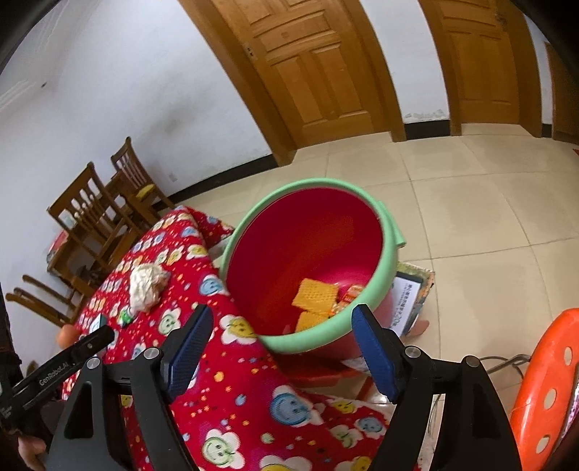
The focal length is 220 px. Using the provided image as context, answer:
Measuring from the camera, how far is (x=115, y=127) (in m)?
1.548

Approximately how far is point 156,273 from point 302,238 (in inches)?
9.90

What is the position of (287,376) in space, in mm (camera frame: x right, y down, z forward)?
(4, 138, 213)

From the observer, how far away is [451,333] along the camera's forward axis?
50.4cm

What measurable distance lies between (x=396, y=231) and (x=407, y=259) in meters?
0.617

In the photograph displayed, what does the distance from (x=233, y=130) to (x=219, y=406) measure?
1.742 m

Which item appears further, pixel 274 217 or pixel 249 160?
pixel 249 160

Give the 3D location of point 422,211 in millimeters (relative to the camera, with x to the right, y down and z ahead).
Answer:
(606, -164, 844)

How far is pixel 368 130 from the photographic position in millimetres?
1448

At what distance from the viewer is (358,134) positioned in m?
1.497

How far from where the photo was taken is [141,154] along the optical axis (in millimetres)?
1811

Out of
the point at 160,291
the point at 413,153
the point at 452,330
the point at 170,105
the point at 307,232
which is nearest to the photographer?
the point at 160,291

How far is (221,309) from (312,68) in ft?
5.421

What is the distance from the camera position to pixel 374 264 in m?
0.393

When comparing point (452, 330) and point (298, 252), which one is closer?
point (298, 252)

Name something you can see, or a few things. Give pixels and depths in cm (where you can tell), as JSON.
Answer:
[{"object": "orange packet", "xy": [349, 295]}, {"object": "red bin", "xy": [308, 254], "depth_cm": 42.9}]

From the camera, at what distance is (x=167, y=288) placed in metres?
0.274

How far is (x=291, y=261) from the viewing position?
426 millimetres
